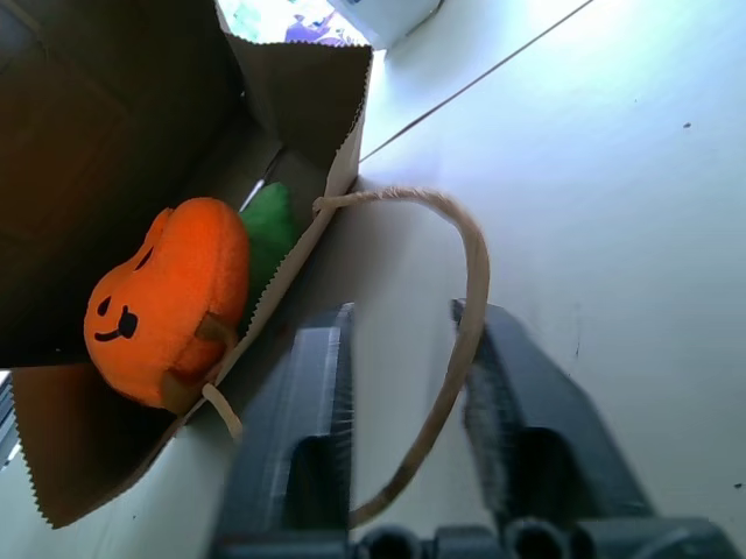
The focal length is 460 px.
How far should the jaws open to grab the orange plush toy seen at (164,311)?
~3.6 in
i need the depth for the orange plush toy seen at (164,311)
~7.6 in
